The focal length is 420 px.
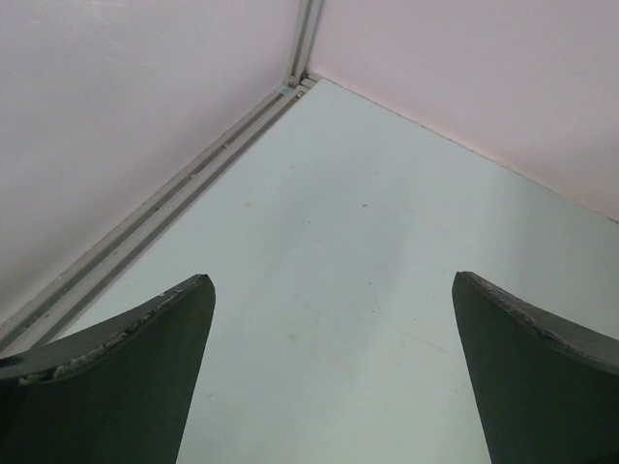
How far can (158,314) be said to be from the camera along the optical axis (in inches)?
4.23

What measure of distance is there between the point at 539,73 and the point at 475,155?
15.5 centimetres

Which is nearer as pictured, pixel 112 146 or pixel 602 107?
pixel 112 146

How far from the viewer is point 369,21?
0.660 metres

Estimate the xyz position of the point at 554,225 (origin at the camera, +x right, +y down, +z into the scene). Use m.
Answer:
(0.382, -0.010, 0.620)

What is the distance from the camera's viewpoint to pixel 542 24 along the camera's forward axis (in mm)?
558

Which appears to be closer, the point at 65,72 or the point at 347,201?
the point at 65,72

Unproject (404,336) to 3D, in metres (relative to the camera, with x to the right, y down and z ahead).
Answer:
(0.101, 0.110, 0.431)

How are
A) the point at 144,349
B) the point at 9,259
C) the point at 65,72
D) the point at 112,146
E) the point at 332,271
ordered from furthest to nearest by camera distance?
the point at 332,271 → the point at 112,146 → the point at 9,259 → the point at 65,72 → the point at 144,349

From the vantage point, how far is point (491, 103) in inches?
25.75

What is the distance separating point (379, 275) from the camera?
0.477 meters

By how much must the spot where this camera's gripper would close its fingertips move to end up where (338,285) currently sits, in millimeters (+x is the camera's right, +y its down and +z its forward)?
(25, 39, 305)

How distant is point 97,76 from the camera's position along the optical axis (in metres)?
0.353

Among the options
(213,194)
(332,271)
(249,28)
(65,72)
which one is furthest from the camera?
(249,28)

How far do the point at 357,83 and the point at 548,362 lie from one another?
0.716m

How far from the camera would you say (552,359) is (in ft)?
0.258

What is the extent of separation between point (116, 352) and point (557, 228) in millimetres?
679

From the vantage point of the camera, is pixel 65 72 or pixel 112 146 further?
pixel 112 146

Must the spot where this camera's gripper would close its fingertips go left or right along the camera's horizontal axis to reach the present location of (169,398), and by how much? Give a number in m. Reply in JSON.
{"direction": "left", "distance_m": 0.045}

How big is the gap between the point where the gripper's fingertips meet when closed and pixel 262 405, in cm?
24.9

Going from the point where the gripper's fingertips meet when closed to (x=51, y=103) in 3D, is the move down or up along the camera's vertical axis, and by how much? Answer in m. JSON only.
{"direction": "up", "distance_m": 0.116}

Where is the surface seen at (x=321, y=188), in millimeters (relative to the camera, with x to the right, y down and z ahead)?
(17, -58, 548)

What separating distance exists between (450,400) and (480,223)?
10.83 inches

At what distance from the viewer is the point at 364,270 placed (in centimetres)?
47.6

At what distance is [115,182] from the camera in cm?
44.7

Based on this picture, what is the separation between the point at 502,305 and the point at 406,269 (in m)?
0.393

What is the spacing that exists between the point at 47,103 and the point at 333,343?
12.31 inches
